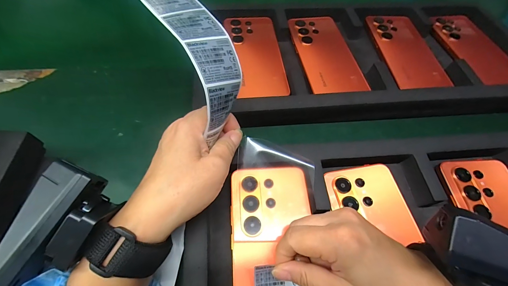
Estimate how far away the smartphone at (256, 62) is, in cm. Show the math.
Opposite edges: (249, 17), (264, 97)
Real size across the view: about 11.5 cm
Size in pixels = sqrt((264 - 249)^2 + (97 - 17)^2) = 81 px
Focal length: about 230 px
Depth = focal length * real size / size in pixels = 230 * 11.5 / 81 = 32.7 cm
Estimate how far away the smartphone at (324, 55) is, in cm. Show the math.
Opposite edges: (288, 21), (370, 90)
Real size across the view: about 15.4 cm
Size in pixels = sqrt((370 - 288)^2 + (90 - 21)^2) = 107 px
Depth = focal length * real size / size in pixels = 230 * 15.4 / 107 = 33.1 cm
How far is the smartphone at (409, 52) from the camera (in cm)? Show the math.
Opposite edges: (365, 18), (453, 85)
Real size across the view: about 16.6 cm
Size in pixels = sqrt((453 - 365)^2 + (85 - 18)^2) = 111 px
Depth = focal length * real size / size in pixels = 230 * 16.6 / 111 = 34.4 cm
